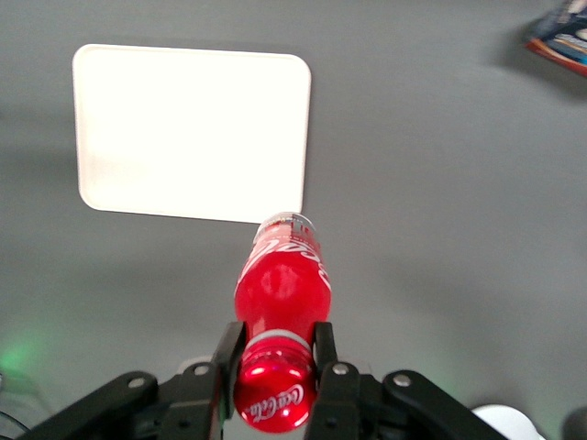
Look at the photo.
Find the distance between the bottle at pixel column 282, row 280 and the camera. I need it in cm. 17.1
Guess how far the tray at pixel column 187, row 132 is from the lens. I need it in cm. 57.5
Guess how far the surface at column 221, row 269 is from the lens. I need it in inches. 24.4
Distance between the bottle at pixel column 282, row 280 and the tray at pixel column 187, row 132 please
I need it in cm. 47.1
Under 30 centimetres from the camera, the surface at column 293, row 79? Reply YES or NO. NO
